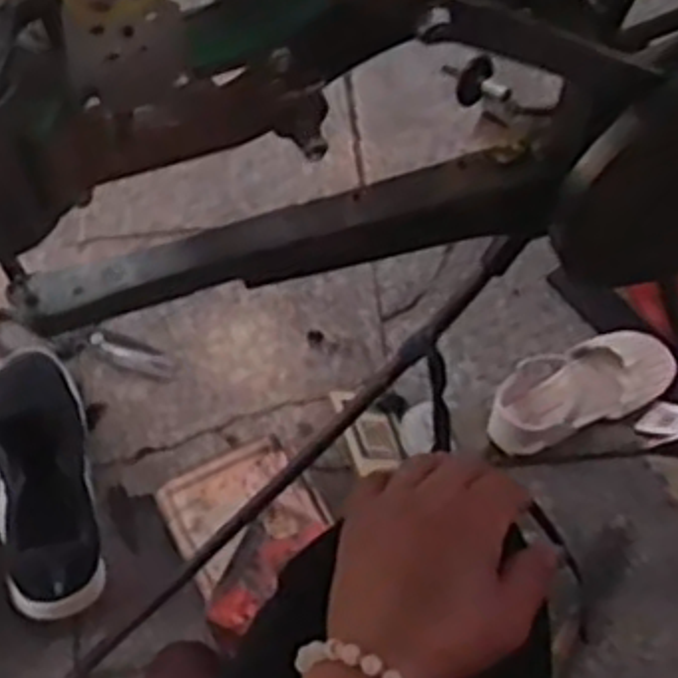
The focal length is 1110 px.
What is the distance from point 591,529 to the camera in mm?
911

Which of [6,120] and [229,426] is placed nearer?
[6,120]

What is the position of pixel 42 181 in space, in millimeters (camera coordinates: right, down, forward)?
(-118, -62, 442)

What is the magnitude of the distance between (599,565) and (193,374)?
0.401 metres

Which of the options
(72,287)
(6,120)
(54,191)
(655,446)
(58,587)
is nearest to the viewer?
(6,120)

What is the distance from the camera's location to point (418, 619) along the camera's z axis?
446mm

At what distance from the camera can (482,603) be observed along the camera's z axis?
455 mm

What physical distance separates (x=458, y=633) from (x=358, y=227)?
214 mm

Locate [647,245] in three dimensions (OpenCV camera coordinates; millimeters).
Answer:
(161, -48, 599)

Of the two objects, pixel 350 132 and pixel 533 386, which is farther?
pixel 350 132

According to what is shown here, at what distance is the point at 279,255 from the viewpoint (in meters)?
0.566

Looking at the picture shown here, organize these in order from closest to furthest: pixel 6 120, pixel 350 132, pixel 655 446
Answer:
pixel 6 120, pixel 655 446, pixel 350 132

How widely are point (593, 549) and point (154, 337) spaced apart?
1.467 feet

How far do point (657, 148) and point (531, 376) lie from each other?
424mm

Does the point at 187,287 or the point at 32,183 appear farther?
the point at 187,287

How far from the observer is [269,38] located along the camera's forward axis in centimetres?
44.9

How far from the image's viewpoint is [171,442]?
993 mm

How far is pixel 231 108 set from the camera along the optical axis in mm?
463

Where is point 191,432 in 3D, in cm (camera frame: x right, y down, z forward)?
(-13.3, 8.4, 99.6)

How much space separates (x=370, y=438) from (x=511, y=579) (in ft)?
1.588

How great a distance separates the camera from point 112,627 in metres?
0.904

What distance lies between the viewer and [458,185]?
0.568m

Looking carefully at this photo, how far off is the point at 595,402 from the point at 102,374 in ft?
1.479
